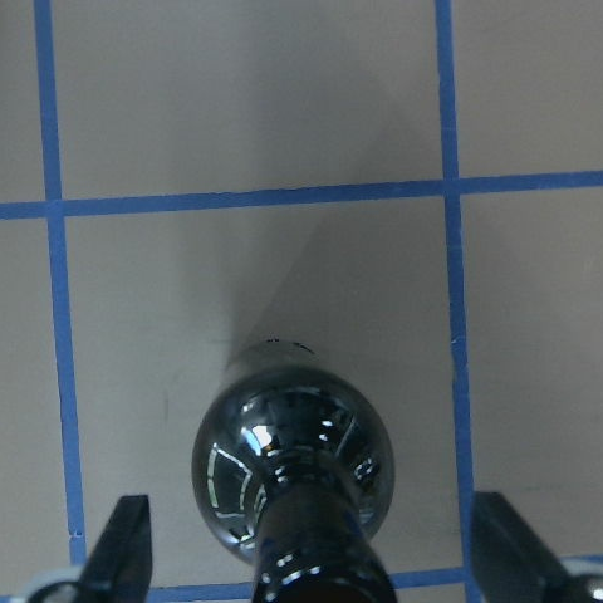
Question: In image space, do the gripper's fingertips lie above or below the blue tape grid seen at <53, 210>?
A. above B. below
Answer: B

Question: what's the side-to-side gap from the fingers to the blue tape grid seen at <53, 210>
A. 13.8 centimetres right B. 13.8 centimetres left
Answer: B

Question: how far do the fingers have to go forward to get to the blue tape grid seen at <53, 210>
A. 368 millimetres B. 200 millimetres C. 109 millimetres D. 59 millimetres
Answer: B

